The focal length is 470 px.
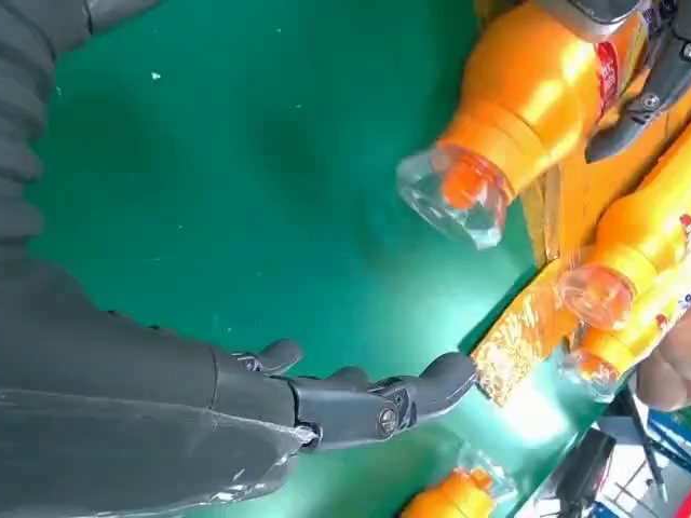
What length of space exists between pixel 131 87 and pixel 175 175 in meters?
0.04

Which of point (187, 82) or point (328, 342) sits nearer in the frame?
point (187, 82)

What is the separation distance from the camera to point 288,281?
25.0 centimetres

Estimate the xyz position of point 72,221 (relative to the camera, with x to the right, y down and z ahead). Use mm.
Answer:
(-103, -14, 178)

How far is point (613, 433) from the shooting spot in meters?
0.75

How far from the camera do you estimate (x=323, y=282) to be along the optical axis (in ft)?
0.87

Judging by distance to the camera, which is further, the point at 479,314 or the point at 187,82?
the point at 479,314

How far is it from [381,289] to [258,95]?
0.479 feet

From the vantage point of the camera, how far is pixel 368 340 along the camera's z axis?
0.31 metres

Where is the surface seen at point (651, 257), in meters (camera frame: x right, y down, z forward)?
(0.255, -0.001, 0.380)

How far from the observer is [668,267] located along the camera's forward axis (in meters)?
0.39

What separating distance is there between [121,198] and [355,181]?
11.4cm

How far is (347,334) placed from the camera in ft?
0.97

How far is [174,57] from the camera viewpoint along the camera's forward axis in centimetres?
17.4

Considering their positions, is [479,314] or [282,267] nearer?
[282,267]

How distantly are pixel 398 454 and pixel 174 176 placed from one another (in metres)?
0.32

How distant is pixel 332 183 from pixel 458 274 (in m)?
0.14

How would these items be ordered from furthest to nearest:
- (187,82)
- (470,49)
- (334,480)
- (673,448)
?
(673,448) > (334,480) > (470,49) > (187,82)

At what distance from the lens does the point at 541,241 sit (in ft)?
1.26

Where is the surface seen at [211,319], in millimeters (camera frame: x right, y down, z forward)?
(-66, 30, 232)

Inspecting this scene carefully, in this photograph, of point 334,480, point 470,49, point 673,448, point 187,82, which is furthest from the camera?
point 673,448

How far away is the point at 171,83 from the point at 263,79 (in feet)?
0.12

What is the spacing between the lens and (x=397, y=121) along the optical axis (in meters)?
0.25
